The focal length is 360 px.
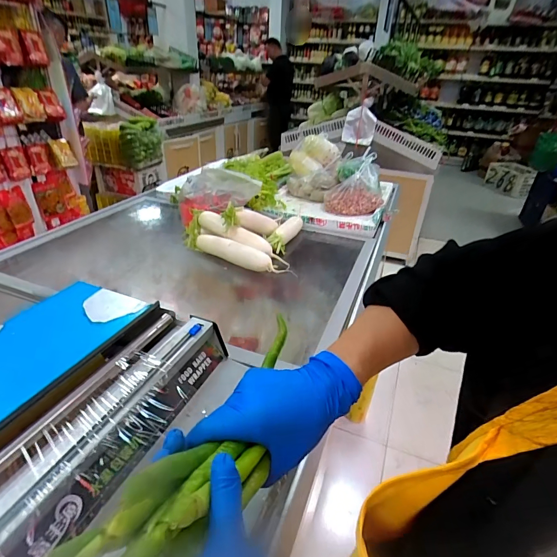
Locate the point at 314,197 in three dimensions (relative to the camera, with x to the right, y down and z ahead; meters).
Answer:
(0.149, -0.341, 1.497)

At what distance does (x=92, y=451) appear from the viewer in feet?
1.162

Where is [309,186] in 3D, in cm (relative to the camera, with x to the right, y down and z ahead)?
(13.3, -39.0, 151.2)

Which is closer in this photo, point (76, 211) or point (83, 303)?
point (83, 303)

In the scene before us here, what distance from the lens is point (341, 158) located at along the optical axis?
1.605 meters

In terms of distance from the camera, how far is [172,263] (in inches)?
42.22

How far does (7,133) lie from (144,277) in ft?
4.859

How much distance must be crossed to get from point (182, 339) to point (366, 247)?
80.4 cm

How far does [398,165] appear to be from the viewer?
2662 mm

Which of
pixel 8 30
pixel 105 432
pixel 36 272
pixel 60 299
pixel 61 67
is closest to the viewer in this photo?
pixel 105 432

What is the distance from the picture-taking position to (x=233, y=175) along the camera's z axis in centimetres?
118.6

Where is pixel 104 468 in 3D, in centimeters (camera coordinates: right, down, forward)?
(-18.7, 20.4, 38.3)

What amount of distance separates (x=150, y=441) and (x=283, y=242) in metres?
0.713

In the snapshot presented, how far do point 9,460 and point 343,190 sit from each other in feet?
4.235

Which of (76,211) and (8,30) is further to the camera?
(76,211)

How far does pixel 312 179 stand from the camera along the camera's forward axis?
153.3cm

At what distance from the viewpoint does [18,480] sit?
336 mm

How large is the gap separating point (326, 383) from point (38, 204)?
91.49 inches

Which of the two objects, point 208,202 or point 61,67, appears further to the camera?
point 61,67

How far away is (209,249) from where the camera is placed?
1026mm

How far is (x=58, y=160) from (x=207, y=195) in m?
1.505

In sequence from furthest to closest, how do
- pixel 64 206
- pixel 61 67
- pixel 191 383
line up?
pixel 64 206 → pixel 61 67 → pixel 191 383

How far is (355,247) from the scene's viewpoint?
117.9 centimetres
